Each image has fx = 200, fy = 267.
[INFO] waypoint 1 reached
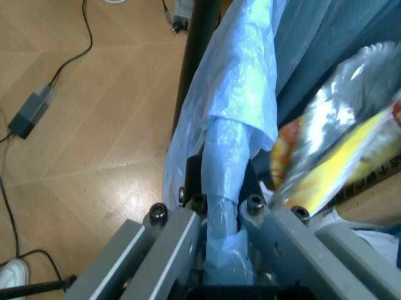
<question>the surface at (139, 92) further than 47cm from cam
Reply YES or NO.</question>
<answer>YES.</answer>
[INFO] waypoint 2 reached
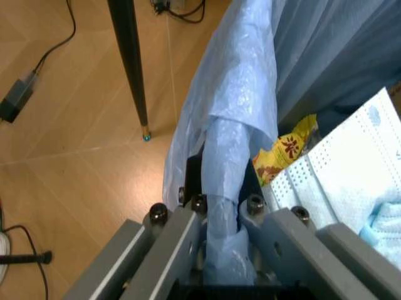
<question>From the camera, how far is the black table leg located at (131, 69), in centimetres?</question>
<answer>46.1cm.</answer>
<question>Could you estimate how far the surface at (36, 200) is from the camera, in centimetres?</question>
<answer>70.7cm.</answer>
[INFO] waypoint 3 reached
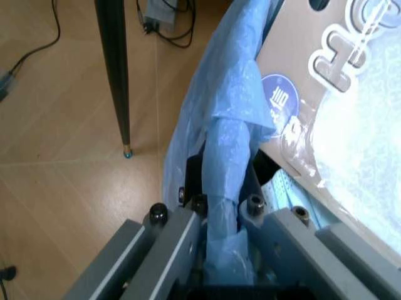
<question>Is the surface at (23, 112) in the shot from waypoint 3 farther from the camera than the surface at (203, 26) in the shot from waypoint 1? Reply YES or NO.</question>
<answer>YES.</answer>
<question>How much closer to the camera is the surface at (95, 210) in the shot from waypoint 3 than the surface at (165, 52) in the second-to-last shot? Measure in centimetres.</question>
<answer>12.7cm.</answer>
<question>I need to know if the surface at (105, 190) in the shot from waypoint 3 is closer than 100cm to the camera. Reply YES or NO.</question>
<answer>YES.</answer>
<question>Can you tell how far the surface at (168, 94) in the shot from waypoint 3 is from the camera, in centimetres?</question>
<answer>85.3cm.</answer>
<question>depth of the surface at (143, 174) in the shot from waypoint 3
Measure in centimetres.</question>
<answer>77.0cm.</answer>
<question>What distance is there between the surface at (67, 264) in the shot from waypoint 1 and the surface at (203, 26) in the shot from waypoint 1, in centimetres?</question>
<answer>68.5cm.</answer>
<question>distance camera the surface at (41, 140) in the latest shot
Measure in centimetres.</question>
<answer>72.7cm.</answer>
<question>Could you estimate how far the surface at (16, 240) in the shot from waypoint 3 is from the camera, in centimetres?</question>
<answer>65.5cm.</answer>
